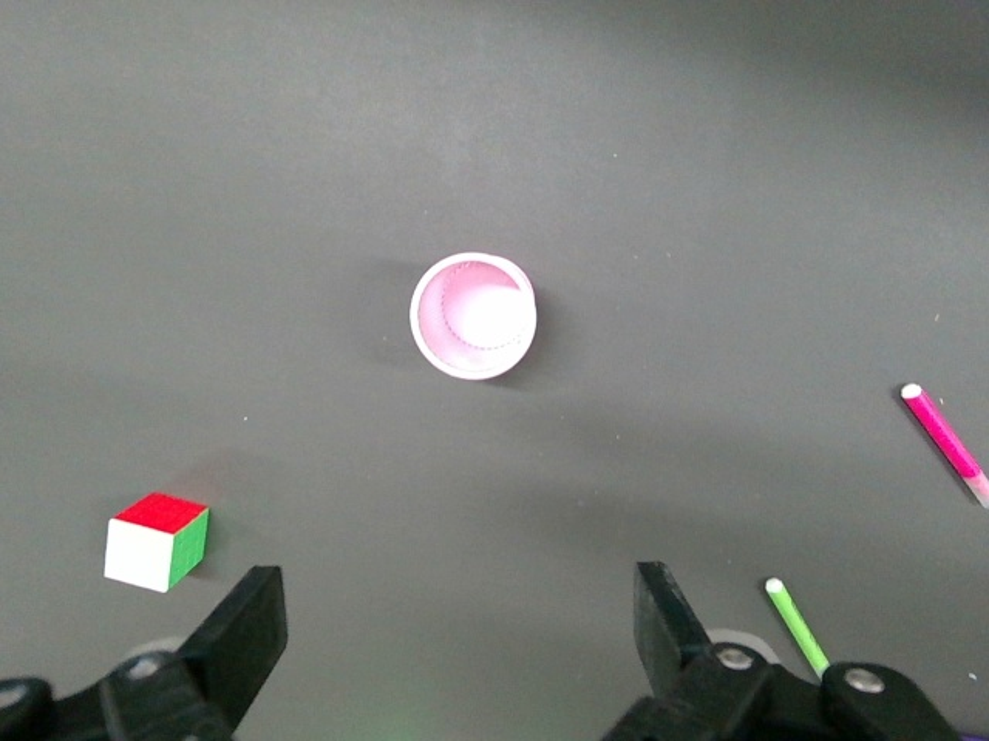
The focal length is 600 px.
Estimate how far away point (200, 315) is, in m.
0.546
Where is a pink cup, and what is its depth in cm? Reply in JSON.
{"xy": [472, 315], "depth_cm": 51.9}
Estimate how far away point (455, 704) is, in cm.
61.2
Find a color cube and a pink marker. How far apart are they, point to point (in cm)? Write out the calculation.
Color cube: pixel (156, 539), depth ≈ 53.4 cm
Pink marker: pixel (921, 405), depth ≈ 49.7 cm
Gap across the image ≈ 67.3 cm
Depth gap = 53.4 - 49.7 = 3.7 cm
Total distance = sqrt(gap across the image^2 + depth gap^2) = sqrt(67.3^2 + 3.7^2) = 67.4 cm
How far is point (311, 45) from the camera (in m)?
0.487
